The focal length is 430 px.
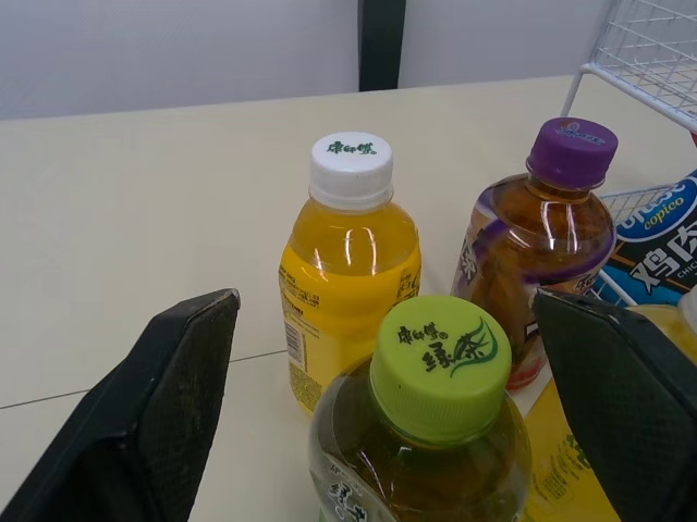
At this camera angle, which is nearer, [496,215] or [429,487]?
[429,487]

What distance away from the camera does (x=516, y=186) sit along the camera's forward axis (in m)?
0.192

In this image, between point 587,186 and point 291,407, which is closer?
point 587,186

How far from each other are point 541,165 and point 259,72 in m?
0.608

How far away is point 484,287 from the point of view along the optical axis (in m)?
0.208

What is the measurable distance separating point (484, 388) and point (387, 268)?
0.272 feet

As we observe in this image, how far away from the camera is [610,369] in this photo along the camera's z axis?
7.3cm

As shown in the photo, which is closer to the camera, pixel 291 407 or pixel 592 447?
pixel 592 447

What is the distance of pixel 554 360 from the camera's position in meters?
0.093

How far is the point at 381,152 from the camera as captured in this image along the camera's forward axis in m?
0.151

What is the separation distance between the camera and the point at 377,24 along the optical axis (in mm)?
649

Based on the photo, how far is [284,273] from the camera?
0.171 meters

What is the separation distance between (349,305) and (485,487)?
0.081 meters

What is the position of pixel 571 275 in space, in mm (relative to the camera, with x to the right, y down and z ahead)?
(94, 5, 181)

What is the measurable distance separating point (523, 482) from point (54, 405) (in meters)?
0.259

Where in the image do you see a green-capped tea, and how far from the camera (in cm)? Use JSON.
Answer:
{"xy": [441, 371], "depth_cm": 8.5}

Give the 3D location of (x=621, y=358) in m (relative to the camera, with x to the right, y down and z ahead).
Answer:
(0.045, 0.016, 0.071)

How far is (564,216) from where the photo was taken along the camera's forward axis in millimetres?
177
